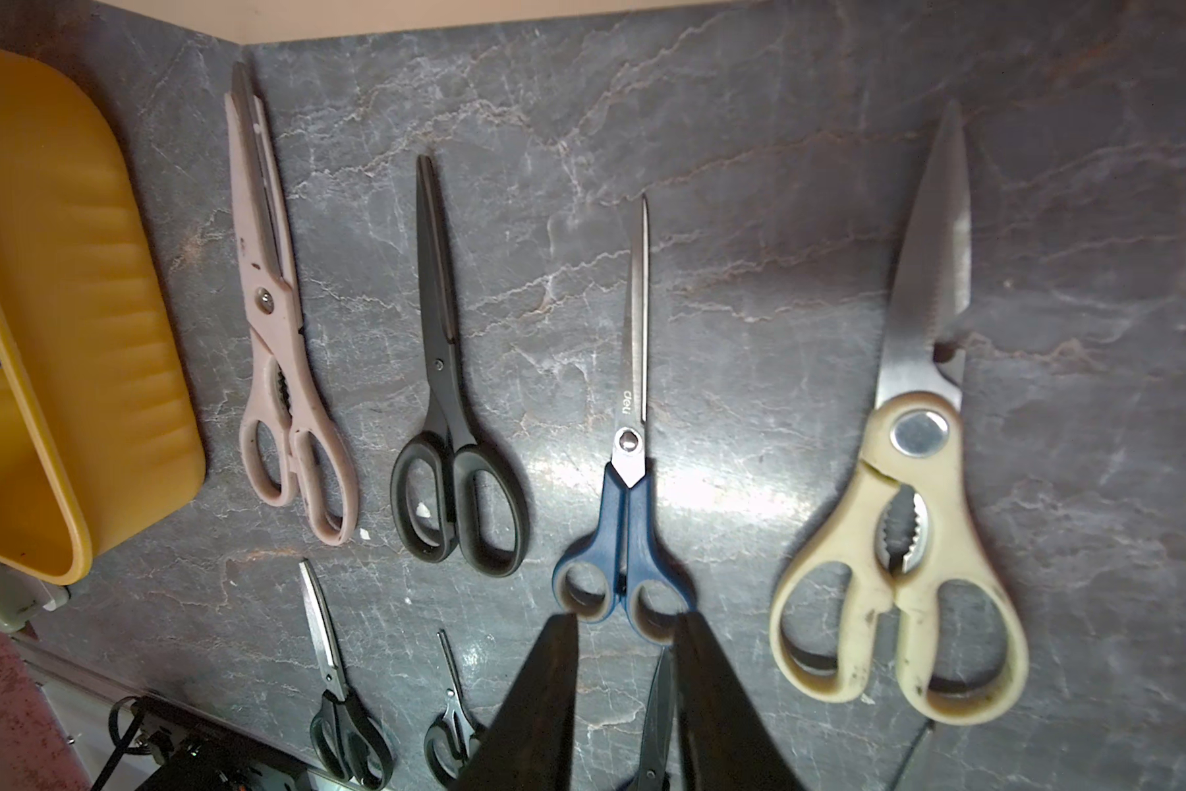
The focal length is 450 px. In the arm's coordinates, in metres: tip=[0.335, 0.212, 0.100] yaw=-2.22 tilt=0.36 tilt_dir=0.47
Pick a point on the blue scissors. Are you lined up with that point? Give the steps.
Blue scissors: pixel (620, 553)
Where the gripper would land: (693, 457)
Gap right in the picture ~ -0.028 m
Gap up in the picture ~ -0.046 m
Picture right, in the arm's axes = (cos(yaw), sin(yaw)) = (cos(-2.22), sin(-2.22)) = (-0.605, -0.797)
Picture up, in the arm's axes = (-sin(yaw), cos(yaw)) = (0.797, -0.605)
Move = gap right * picture right + gap up * picture up = -0.028 * (-0.605, -0.797) + (-0.046) * (0.797, -0.605) = (-0.020, 0.050) m
Target = tip + move = (0.335, 0.212) + (-0.020, 0.050) = (0.315, 0.262) m
Length of the move = sqrt((-0.020)**2 + 0.050**2) = 0.054 m
Lined up (within 0.02 m)? 0.054 >= 0.02, so no
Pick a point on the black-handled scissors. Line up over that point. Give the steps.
Black-handled scissors: pixel (449, 446)
Where the gripper would land: (693, 457)
Gap right in the picture ~ -0.111 m
Gap up in the picture ~ -0.010 m, ignoring height (the point only appears above the landing spot because of the viewpoint)
Picture right, in the arm's axes = (cos(yaw), sin(yaw)) = (cos(-2.22), sin(-2.22)) = (-0.605, -0.797)
Picture up, in the arm's axes = (-sin(yaw), cos(yaw)) = (0.797, -0.605)
Move = gap right * picture right + gap up * picture up = -0.111 * (-0.605, -0.797) + (-0.010) * (0.797, -0.605) = (0.059, 0.095) m
Target = tip + move = (0.335, 0.212) + (0.059, 0.095) = (0.394, 0.307) m
Length of the move = sqrt(0.059**2 + 0.095**2) = 0.112 m
Lined up before moving (within 0.02 m)? 0.112 >= 0.02, so no
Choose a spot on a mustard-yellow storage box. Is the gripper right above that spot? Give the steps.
Mustard-yellow storage box: pixel (97, 438)
Where the gripper would land: (693, 457)
Gap right in the picture ~ -0.273 m
Gap up in the picture ~ -0.010 m, ignoring height (the point only appears above the landing spot because of the viewpoint)
Picture right, in the arm's axes = (cos(yaw), sin(yaw)) = (cos(-2.22), sin(-2.22)) = (-0.605, -0.797)
Picture up, in the arm's axes = (-sin(yaw), cos(yaw)) = (0.797, -0.605)
Move = gap right * picture right + gap up * picture up = -0.273 * (-0.605, -0.797) + (-0.010) * (0.797, -0.605) = (0.157, 0.224) m
Target = tip + move = (0.335, 0.212) + (0.157, 0.224) = (0.492, 0.436) m
Length of the move = sqrt(0.157**2 + 0.224**2) = 0.274 m
Lined up (within 0.02 m)? 0.274 >= 0.02, so no
